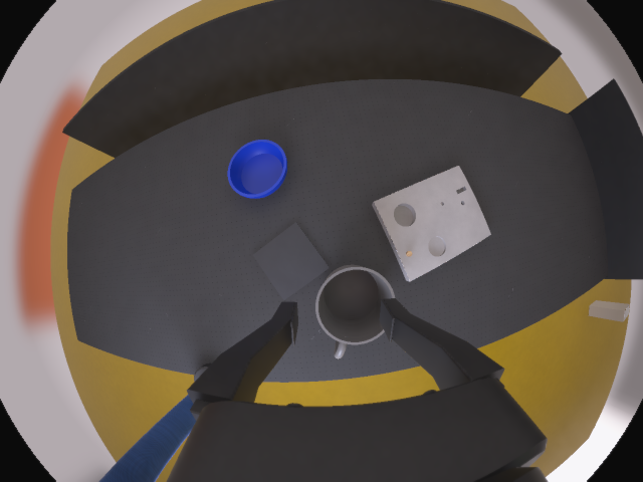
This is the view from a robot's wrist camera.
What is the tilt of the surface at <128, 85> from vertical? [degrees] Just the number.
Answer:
0
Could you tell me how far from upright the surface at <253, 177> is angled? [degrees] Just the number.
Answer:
90
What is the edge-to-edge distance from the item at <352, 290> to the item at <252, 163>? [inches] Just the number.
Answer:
5.9
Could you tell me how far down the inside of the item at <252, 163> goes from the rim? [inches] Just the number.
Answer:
1.1
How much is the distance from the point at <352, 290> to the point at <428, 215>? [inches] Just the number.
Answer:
6.4
